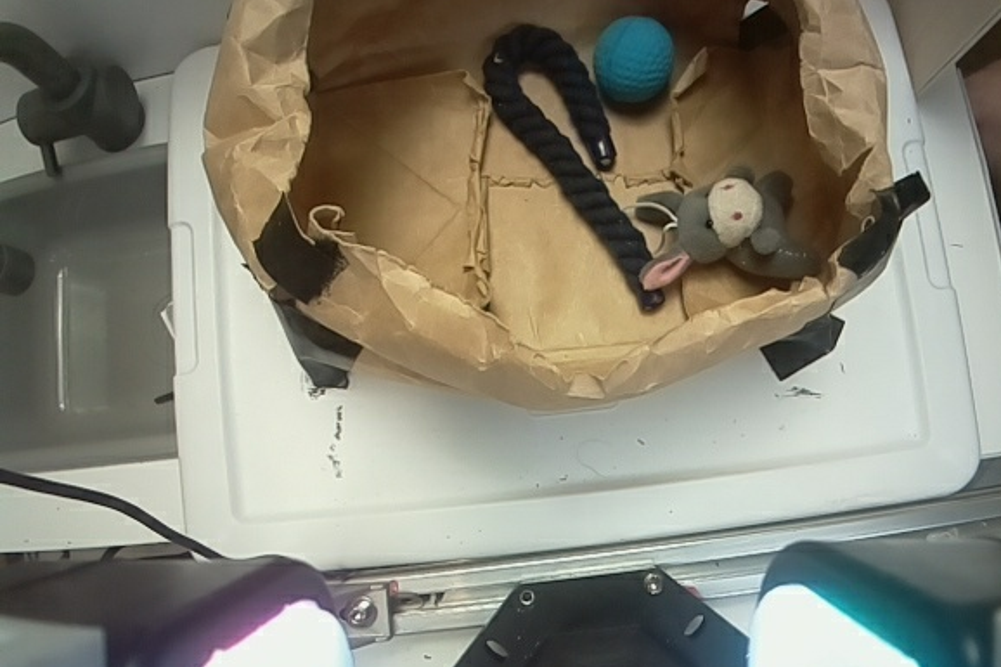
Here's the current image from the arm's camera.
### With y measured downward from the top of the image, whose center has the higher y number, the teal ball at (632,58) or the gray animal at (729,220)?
the gray animal

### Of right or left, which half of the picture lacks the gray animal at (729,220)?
left

